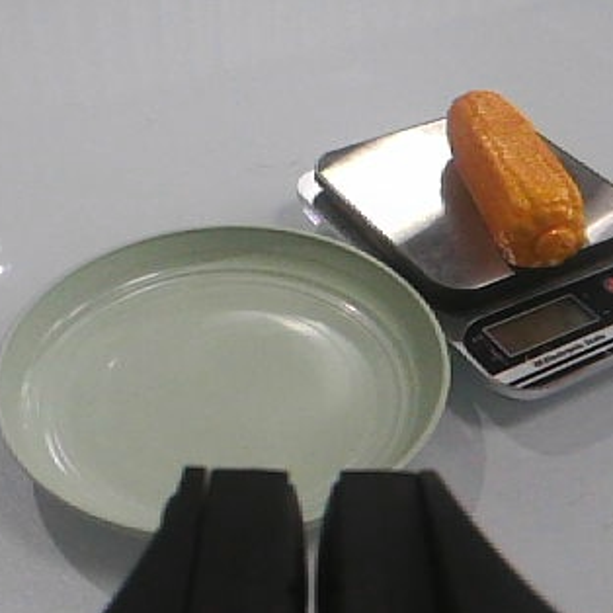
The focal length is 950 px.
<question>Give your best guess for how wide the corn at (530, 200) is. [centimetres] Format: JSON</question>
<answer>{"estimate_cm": 4.4}</answer>
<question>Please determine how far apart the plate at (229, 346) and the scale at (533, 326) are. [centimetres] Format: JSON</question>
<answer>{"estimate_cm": 14.4}</answer>
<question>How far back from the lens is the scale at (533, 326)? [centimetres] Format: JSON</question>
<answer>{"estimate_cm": 44.7}</answer>
